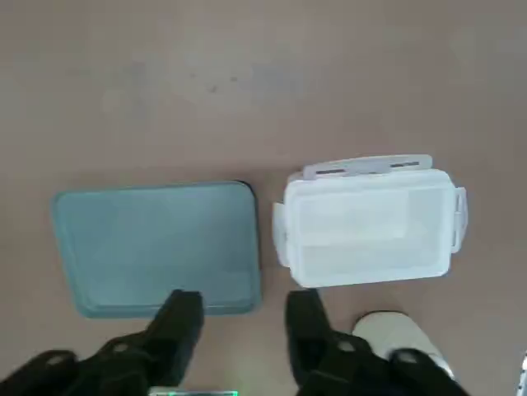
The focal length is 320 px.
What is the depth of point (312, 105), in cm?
50.2
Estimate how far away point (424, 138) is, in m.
0.513
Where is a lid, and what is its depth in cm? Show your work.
Pixel: (134, 245)
Endpoints: (63, 258), (257, 245)
Size in the image = sqrt((257 - 63)^2 + (258 - 245)^2) = 194 px
Real size: about 35.3 cm
Depth = focal length * real size / size in the image = 320 * 35.3 / 194 = 58.2 cm
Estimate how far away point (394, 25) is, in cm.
47.0
